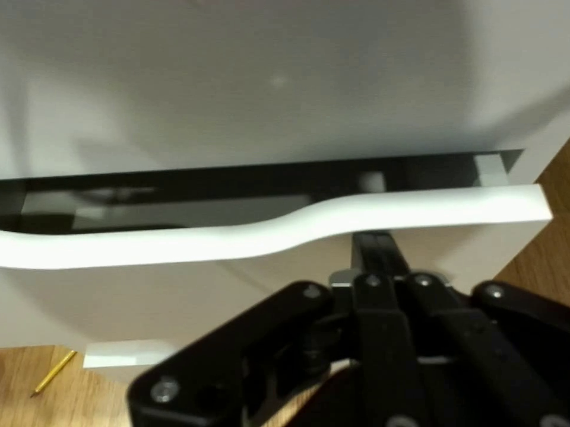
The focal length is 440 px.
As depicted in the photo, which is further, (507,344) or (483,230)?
(483,230)

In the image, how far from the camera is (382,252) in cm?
14.8

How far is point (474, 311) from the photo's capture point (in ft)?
0.34

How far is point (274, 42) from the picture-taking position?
128 mm

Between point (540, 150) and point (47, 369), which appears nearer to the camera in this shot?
point (540, 150)

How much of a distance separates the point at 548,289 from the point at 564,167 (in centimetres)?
23.1

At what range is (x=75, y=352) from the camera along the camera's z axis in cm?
62.3

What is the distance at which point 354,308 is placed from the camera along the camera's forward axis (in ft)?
0.36

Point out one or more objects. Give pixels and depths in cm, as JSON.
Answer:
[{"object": "pencil", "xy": [53, 374], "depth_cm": 61.2}]

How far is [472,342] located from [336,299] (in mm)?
43

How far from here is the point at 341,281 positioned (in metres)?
0.14

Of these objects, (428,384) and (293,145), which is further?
(293,145)

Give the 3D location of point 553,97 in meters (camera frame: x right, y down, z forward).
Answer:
(0.093, -0.041, 0.150)

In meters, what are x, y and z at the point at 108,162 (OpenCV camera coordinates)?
(-0.071, -0.021, 0.177)

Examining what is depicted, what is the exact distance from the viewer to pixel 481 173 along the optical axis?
7.03 inches

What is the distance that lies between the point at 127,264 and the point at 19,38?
0.09 m

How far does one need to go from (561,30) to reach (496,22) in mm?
21

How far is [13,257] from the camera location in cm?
17.3
